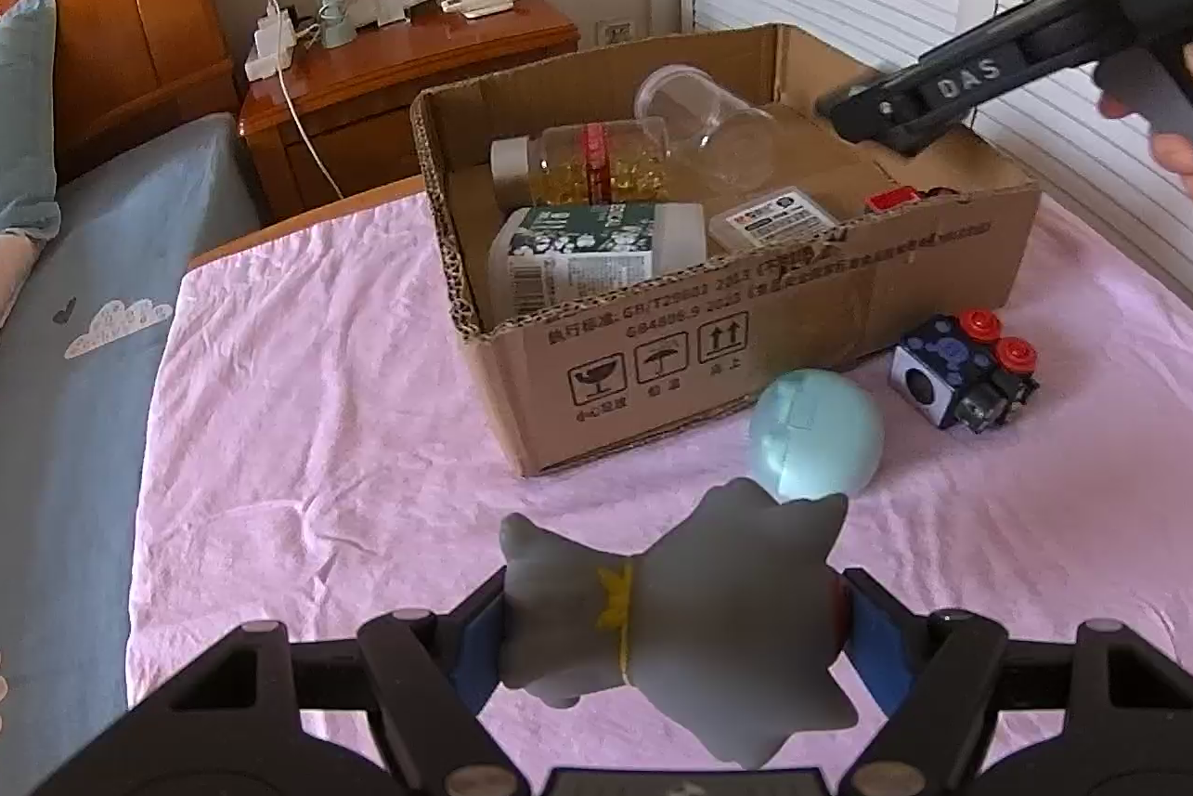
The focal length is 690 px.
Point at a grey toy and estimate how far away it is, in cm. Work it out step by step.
Location: (682, 618)
Edges: (504, 635), (846, 619)
Size in the image = √((846 - 504)² + (635 - 619)²) = 342 px
Physical size ≈ 6.5 cm
Depth = focal length · physical size / size in the image = 690 · 6.5 / 342 = 13.1 cm
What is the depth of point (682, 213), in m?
0.280
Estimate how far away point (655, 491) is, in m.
0.261
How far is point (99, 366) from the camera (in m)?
0.440
